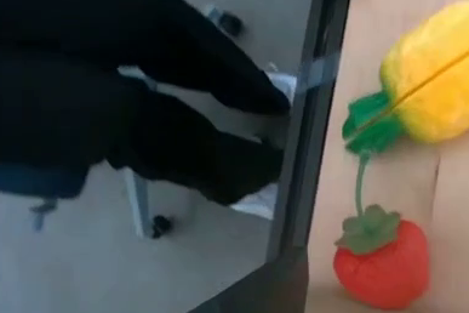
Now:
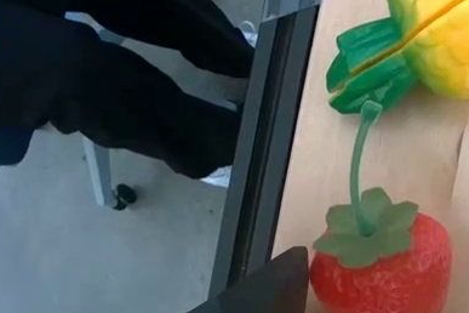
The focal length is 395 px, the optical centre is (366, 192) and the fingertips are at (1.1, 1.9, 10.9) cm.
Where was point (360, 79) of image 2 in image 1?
[364, 132]
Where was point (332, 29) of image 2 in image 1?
[345, 96]
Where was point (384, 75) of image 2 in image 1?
[380, 129]
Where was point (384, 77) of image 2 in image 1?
[380, 130]
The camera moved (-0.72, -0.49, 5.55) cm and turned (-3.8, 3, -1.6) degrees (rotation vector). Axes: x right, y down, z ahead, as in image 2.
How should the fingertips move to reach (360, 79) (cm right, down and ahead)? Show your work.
Match in image 1: (364, 132)
Lens distortion: small
Corrected for the turn = (364, 132) rotated by (3.8, -3, 1.6) degrees = (345, 104)
Shift in y = 104 − 79 = 25 px
Pixels from centre = 104 − 192 = -88 px
Depth = (focal length × move down − pixels from centre × move ahead) / shift = (395 × (-0.49) − (-88) × 5.55) / 25 = (-193.55 − (-488.4)) / 25 = 294.85 / 25 = 11.8 cm
Right of the camera = (x − centre x) × depth / focal length = (360 − 366) × 11.8 / 395 = -0.2 cm
Down from the camera = (y − centre y) × depth / focal length = (79 − 192) × 11.8 / 395 = -3.4 cm
From the fingertips = (right, down, depth) − fingertips = (-0.2, -3.4, 11.8) − (1.1, 1.9, 10.9) = (-1.3, -5.3, 0.9) cm
Would the fingertips close on that exact spot? no
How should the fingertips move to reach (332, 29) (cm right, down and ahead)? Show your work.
Match in image 1: (345, 96)
Lens distortion: small
Corrected for the turn = (345, 96) rotated by (3.8, -3, 1.6) degrees = (327, 66)
Shift in y = 66 − 29 = 37 px
Pixels from centre = 66 − 192 = -126 px
Depth = (focal length × move down − pixels from centre × move ahead) / shift = (395 × (-0.49) − (-126) × 5.55) / 37 = (-193.55 − (-699.3)) / 37 = 505.75 / 37 = 13.7 cm
Right of the camera = (x − centre x) × depth / focal length = (332 − 366) × 13.7 / 395 = -1.2 cm
Down from the camera = (y − centre y) × depth / focal length = (29 − 192) × 13.7 / 395 = -5.7 cm
From the fingertips = (right, down, depth) − fingertips = (-1.2, -5.7, 13.7) − (1.1, 1.9, 10.9) = (-2.3, -7.6, 2.8) cm
Would the fingertips close on that exact spot? no
